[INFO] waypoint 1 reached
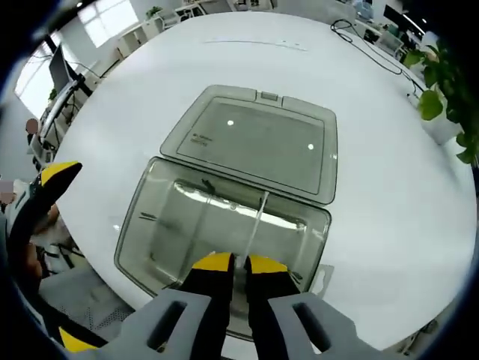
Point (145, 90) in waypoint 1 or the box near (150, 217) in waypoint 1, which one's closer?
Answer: box near (150, 217) in waypoint 1
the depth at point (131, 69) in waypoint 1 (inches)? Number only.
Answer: 13.0
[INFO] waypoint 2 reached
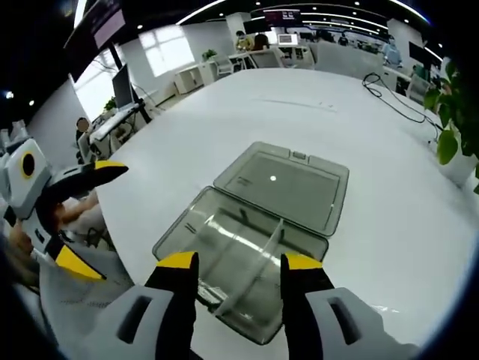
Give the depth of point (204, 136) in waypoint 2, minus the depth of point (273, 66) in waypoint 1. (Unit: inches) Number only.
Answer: 6.2
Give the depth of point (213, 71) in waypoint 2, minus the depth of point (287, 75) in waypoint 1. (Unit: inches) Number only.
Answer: 109.2
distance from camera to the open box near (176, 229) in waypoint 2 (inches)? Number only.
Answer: 7.0
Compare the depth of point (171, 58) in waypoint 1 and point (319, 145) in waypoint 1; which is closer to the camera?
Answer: point (319, 145) in waypoint 1
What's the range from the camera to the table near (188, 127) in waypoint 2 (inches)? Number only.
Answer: 17.9
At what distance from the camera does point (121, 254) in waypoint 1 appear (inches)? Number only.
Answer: 4.2
